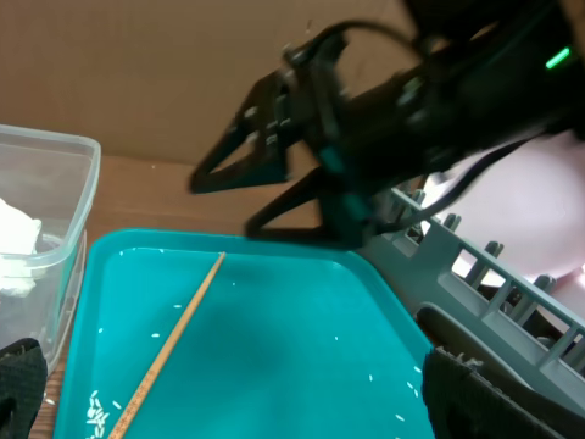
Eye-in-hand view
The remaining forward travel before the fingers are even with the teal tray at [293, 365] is 16.1cm.
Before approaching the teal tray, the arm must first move 4.5cm right and 16.9cm down.
